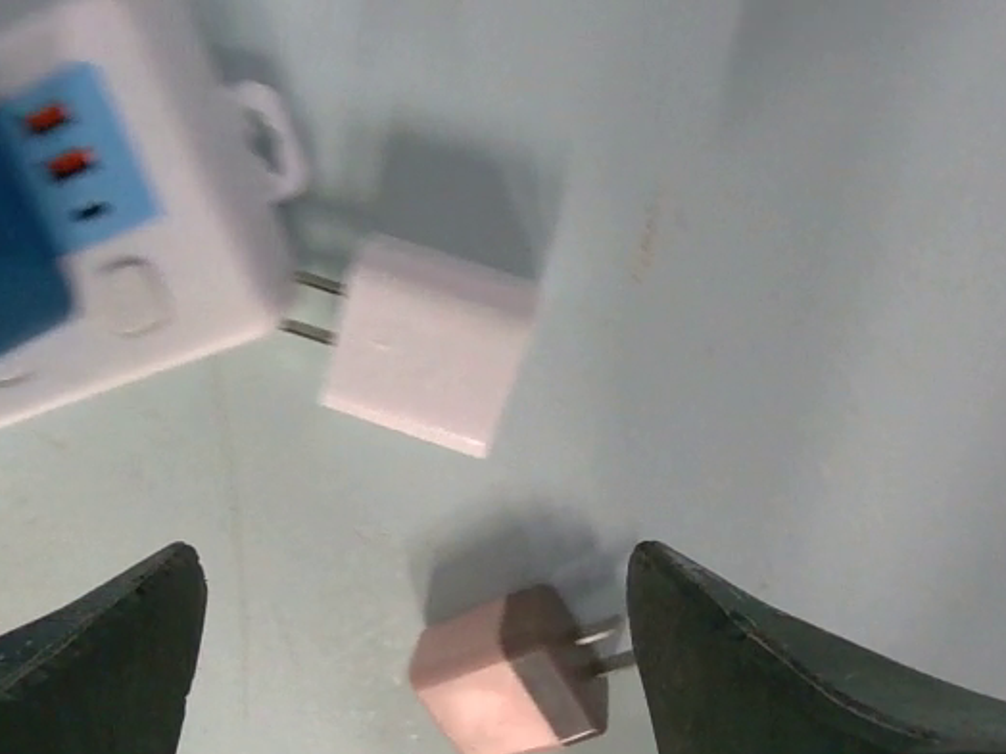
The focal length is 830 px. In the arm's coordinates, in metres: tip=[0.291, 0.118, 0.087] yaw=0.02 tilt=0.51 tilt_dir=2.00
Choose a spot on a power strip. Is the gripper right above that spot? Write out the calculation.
Power strip: pixel (154, 288)
Spot straight below the gripper: (462, 446)
Gap right in the image ~ -0.070 m
Gap up in the image ~ 0.036 m
Image right, in the arm's axes = (cos(yaw), sin(yaw)) = (cos(0.02), sin(0.02)) = (1.000, 0.020)
Image up, in the arm's axes = (-sin(yaw), cos(yaw)) = (-0.020, 1.000)
Move = gap right * image right + gap up * image up = -0.070 * (1.000, 0.020) + 0.036 * (-0.020, 1.000) = (-0.071, 0.035) m
Target = tip + move = (0.291, 0.118) + (-0.071, 0.035) = (0.220, 0.153) m
Length of the move = sqrt((-0.071)**2 + 0.035**2) = 0.079 m
Lined up (within 0.02 m)? 0.079 >= 0.02, so no
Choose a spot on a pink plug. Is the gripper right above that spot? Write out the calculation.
Pink plug: pixel (505, 676)
Spot straight below the gripper: (462, 446)
Gap right in the image ~ 0.012 m
Gap up in the image ~ -0.068 m
Image right, in the arm's axes = (cos(yaw), sin(yaw)) = (cos(0.02), sin(0.02)) = (1.000, 0.020)
Image up, in the arm's axes = (-sin(yaw), cos(yaw)) = (-0.020, 1.000)
Move = gap right * image right + gap up * image up = 0.012 * (1.000, 0.020) + (-0.068) * (-0.020, 1.000) = (0.013, -0.068) m
Target = tip + move = (0.291, 0.118) + (0.013, -0.068) = (0.304, 0.050) m
Length of the move = sqrt(0.013**2 + (-0.068)**2) = 0.069 m
Lined up (within 0.02 m)? 0.069 >= 0.02, so no
